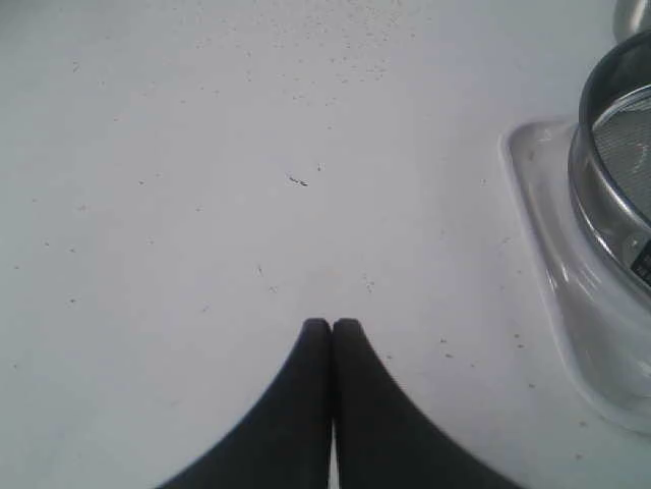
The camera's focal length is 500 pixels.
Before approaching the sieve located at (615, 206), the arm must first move 122 mm to the right and 3 mm up.
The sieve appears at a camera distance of 213 mm.
